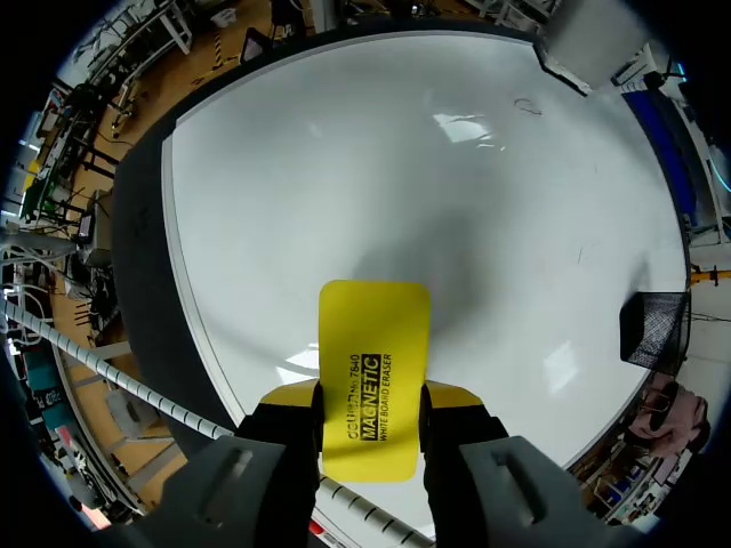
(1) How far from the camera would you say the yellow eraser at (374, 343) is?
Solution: 9.6 cm
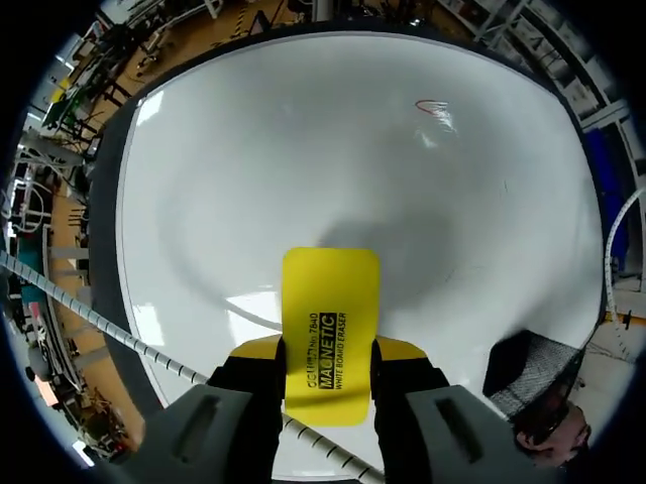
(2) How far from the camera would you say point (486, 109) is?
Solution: 16.3 cm
